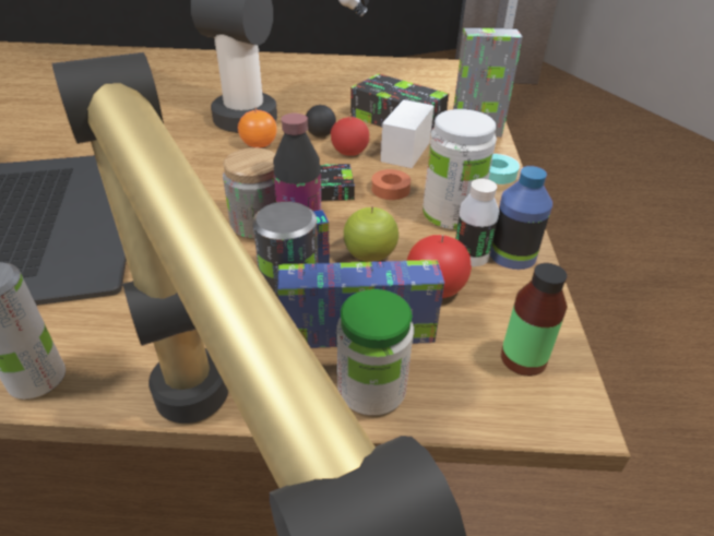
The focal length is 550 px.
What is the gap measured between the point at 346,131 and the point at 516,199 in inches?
13.50

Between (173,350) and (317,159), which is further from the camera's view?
(317,159)

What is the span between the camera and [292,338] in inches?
9.72

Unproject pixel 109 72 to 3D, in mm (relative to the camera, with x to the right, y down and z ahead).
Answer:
(-163, -129, 361)

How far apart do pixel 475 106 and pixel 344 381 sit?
2.075 ft

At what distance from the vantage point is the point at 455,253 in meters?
0.617

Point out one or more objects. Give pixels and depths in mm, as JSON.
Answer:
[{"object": "jar", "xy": [373, 350], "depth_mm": 468}, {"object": "laptop", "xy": [15, 221], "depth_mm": 741}]

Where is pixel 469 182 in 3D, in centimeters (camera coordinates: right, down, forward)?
(14.8, -11.1, 71.2)

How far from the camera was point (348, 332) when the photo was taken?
468 mm

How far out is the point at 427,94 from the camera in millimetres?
990

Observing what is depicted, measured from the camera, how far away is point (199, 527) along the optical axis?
1.240 m

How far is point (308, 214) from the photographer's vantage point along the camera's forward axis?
57.3cm

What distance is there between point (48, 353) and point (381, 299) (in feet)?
1.051

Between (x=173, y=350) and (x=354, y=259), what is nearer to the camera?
(x=173, y=350)

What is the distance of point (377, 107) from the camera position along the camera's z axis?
998 millimetres

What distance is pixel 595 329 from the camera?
1741 mm

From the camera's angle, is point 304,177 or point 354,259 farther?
point 354,259

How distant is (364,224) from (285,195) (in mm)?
102
